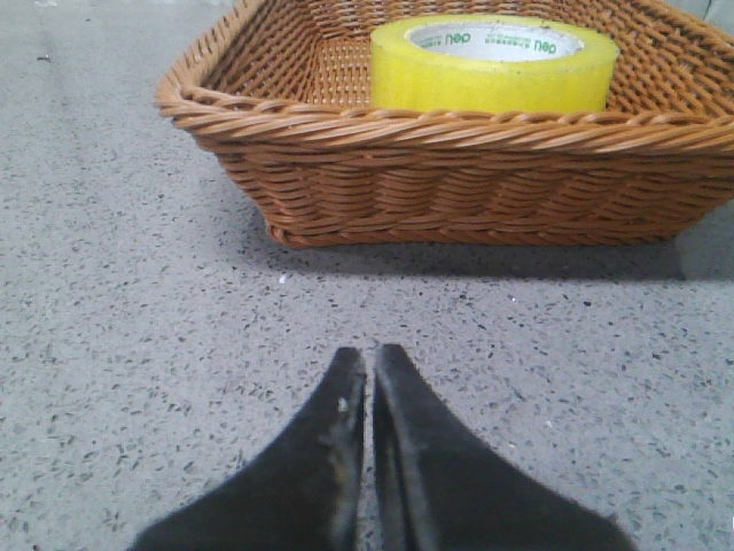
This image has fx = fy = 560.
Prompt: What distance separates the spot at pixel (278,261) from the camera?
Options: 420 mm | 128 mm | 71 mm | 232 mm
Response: 232 mm

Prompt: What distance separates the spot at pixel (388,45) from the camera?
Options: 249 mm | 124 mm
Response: 249 mm

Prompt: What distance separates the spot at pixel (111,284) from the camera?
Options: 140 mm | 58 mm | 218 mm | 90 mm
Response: 218 mm

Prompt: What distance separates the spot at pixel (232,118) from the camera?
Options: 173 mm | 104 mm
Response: 173 mm

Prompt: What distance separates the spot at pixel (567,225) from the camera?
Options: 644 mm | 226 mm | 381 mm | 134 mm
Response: 226 mm

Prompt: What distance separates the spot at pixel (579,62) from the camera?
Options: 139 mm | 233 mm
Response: 233 mm

